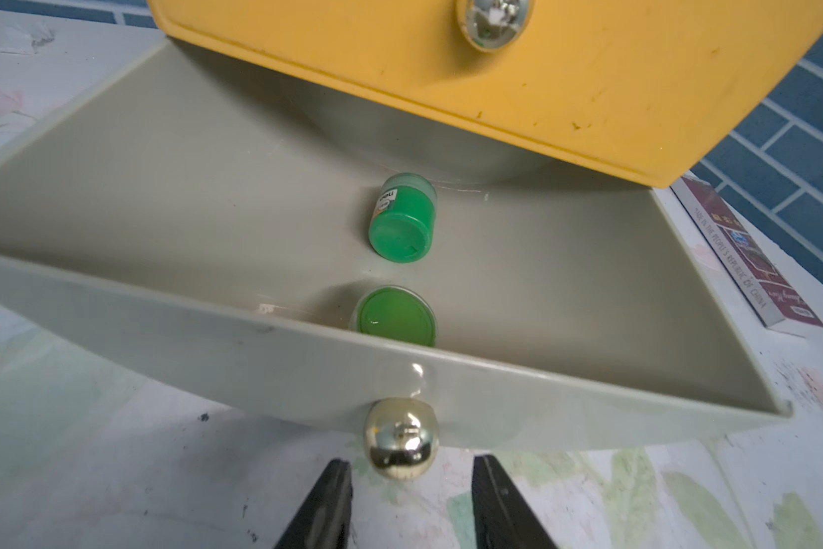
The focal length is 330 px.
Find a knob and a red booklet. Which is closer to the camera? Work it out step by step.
Knob: pixel (401, 438), depth ≈ 8.5 cm
Red booklet: pixel (745, 257), depth ≈ 33.0 cm
Depths: 8.5 < 33.0
Closer: knob
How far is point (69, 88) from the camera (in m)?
0.23
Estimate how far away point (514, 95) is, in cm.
12.5
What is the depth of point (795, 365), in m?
0.28
